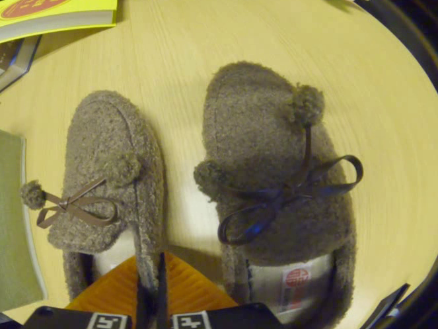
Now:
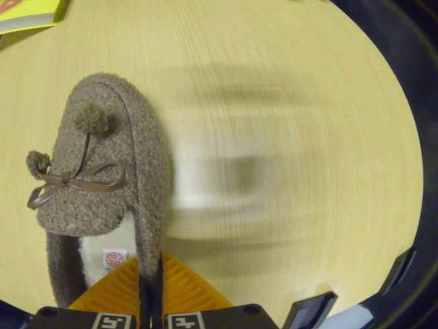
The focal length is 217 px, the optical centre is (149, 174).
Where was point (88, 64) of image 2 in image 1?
[176, 65]
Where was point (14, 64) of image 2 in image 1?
[67, 68]
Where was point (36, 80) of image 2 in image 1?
[105, 83]
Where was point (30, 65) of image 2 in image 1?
[91, 68]
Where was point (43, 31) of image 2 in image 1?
[99, 33]
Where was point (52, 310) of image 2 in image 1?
on the gripper
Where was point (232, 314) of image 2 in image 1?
on the gripper
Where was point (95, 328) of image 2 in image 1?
on the gripper
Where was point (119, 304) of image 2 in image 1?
on the gripper
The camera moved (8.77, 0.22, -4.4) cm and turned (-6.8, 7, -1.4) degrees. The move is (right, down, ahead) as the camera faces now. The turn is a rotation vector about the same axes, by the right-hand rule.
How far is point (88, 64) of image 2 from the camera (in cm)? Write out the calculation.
Same point in image 1: (176, 65)
Lens distortion: too large to triangulate
Depth ≈ 23.7 cm
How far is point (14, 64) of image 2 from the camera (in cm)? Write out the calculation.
Same point in image 1: (67, 68)
Lens distortion: too large to triangulate
Depth ≈ 28.3 cm
